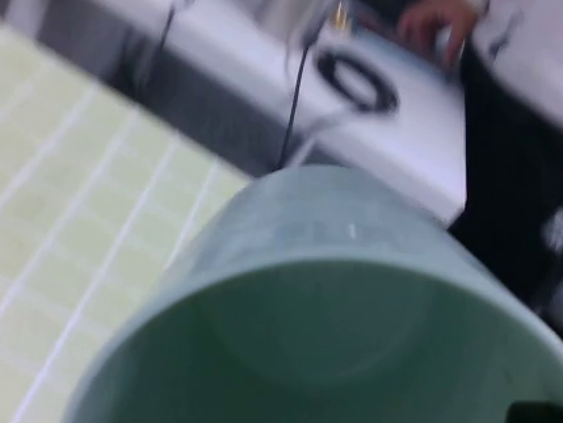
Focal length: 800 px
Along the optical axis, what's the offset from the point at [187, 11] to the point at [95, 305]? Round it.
About -0.29 meters

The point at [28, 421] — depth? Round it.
About 0.44 meters

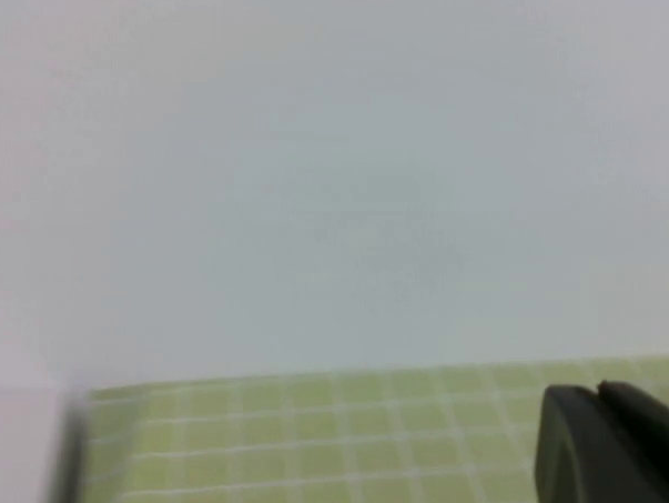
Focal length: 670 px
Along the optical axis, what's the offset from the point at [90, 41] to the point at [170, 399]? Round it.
About 0.20 meters

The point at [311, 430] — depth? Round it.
About 0.61 meters

